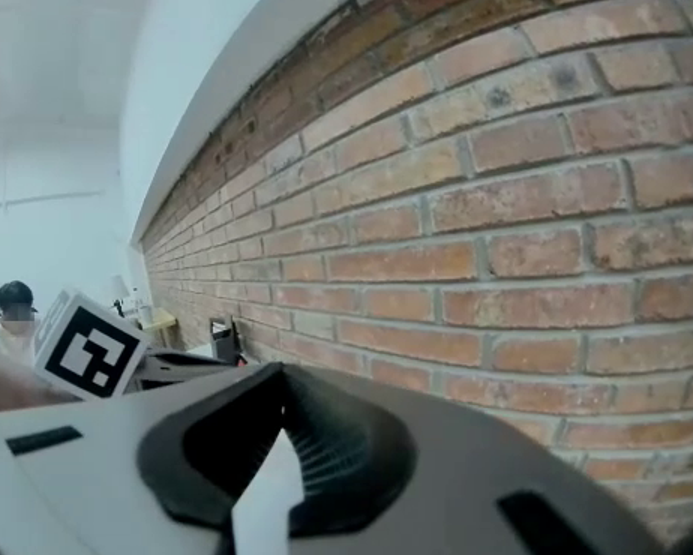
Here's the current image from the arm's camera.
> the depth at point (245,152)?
45.7 cm
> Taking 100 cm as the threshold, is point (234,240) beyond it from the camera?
no
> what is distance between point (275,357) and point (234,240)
33.7 cm
